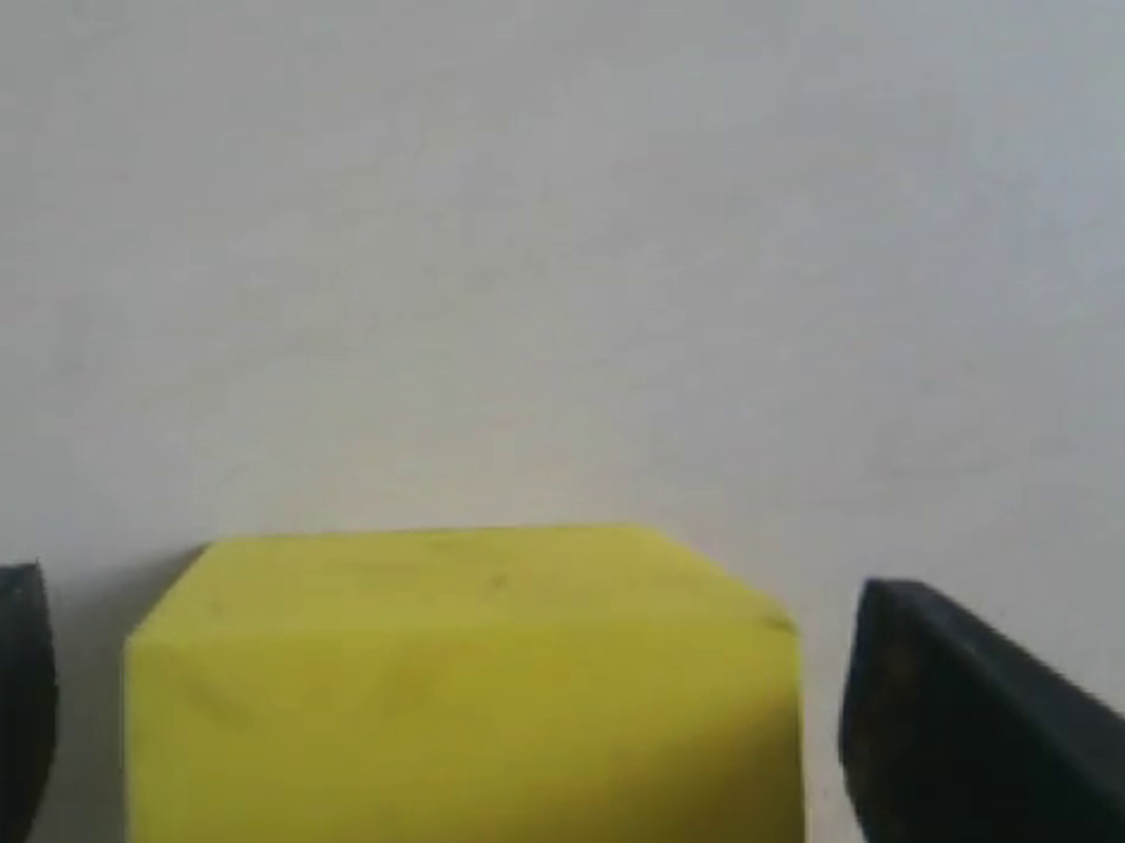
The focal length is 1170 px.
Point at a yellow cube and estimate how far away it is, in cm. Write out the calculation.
Position in the image: (443, 751)
Opposite edges: (127, 748), (798, 748)
Size in the image = 798 − 127 = 671 px
Actual size ≈ 5.7 cm
Distance from the camera = focal length × actual size / size in the image = 1170 × 5.7 / 671 = 9.9 cm
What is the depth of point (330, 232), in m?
0.161
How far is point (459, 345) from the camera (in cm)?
16.2
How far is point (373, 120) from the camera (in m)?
0.162
